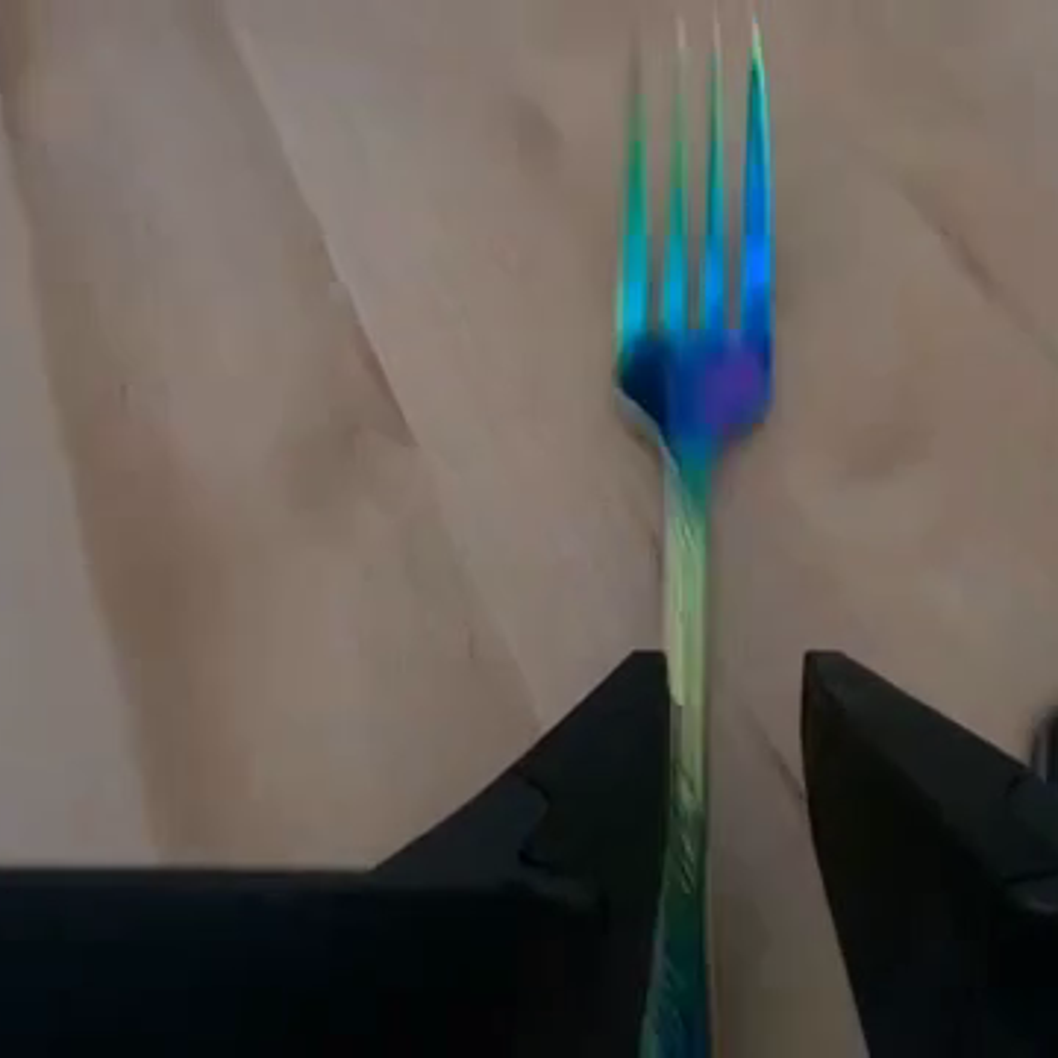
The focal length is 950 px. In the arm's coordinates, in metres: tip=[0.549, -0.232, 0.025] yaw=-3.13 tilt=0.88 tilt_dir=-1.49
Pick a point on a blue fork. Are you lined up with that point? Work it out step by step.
Blue fork: pixel (697, 351)
Where the gripper would land if it went straight down: (753, 745)
Offset right in the picture ≈ -0.005 m
Offset up in the picture ≈ 0.055 m
Picture right, in the arm's axes = (cos(yaw), sin(yaw)) = (cos(-3.13), sin(-3.13)) = (-1.000, -0.012)
Picture up, in the arm's axes = (-sin(yaw), cos(yaw)) = (0.012, -1.000)
Move = offset right · picture right + offset up · picture up = -0.005 · (-1.000, -0.012) + 0.055 · (0.012, -1.000) = (0.006, -0.055) m
Goal = tip + move = (0.549, -0.232) + (0.006, -0.055) = (0.555, -0.287) m
Length of the move = √(0.006² + (-0.055)²) = 0.055 m
Lined up (within 0.02 m)? 0.055 ≥ 0.02, so no
